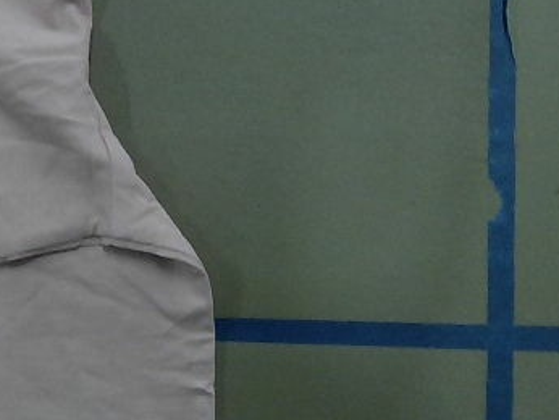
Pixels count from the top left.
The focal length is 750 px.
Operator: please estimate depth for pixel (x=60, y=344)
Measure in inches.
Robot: 12.2 in or so.
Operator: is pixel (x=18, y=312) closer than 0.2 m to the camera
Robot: No.
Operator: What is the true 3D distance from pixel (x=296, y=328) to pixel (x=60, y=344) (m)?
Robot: My estimate is 0.098 m.
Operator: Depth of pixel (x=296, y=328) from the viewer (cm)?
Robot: Maybe 30.7 cm.
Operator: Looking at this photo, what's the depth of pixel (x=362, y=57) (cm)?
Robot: I'd estimate 29.8 cm.
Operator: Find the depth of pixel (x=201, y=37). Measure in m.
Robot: Depth: 0.300 m.
